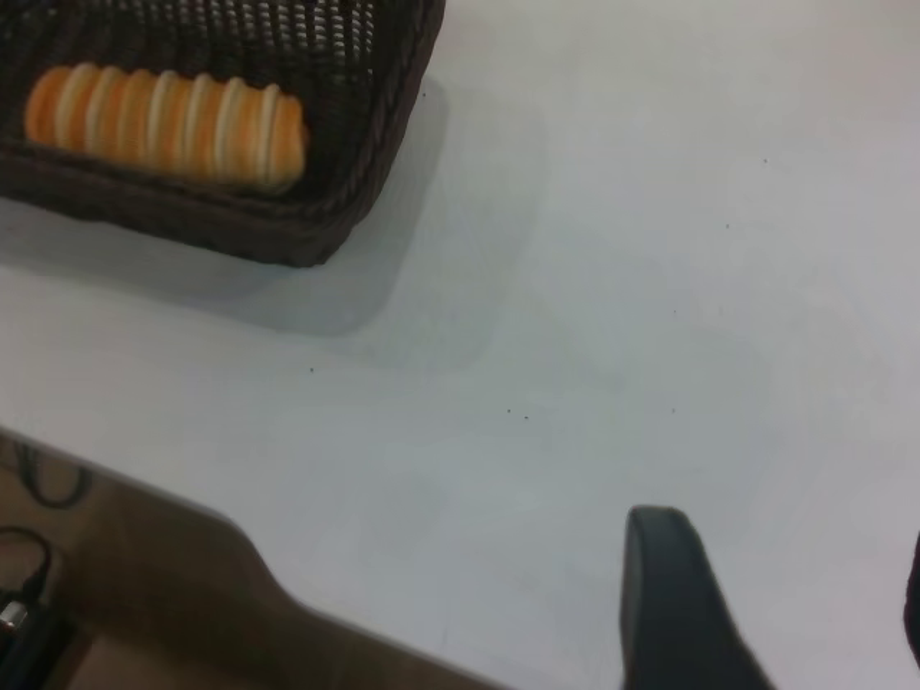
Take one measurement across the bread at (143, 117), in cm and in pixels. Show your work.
Real size ≈ 15.5 cm
Endpoints: (29, 98), (308, 145)
Size in the image = √((308 - 29)² + (145 - 98)²) = 283 px
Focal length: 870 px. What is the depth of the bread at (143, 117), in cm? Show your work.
Distance from the camera = focal length · real size / size in the image = 870 · 15.5 / 283 = 47.7 cm
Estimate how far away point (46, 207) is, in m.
0.502
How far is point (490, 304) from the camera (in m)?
0.493
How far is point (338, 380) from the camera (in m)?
0.467
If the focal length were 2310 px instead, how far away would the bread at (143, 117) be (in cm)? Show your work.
Distance from the camera = focal length · real size / size in the image = 2310 · 15.5 / 283 = 126.5 cm
